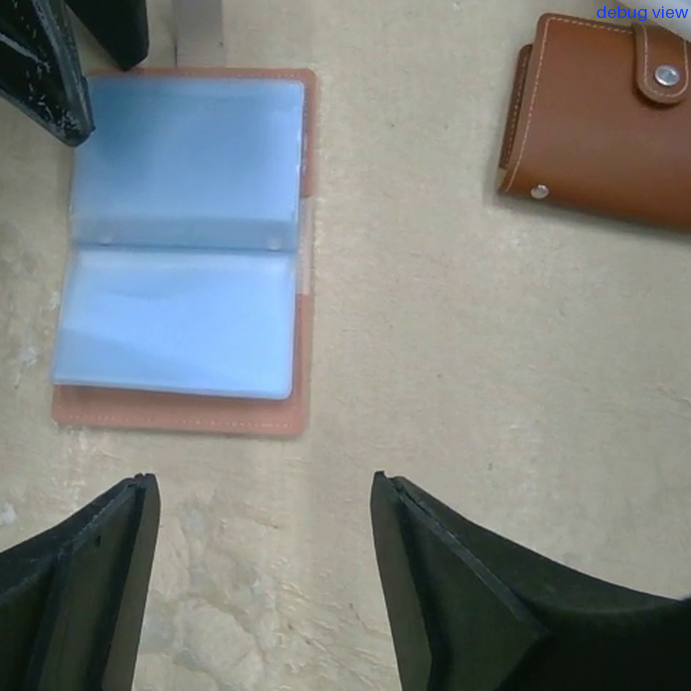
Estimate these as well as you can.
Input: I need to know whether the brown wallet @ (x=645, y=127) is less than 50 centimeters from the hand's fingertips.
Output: yes
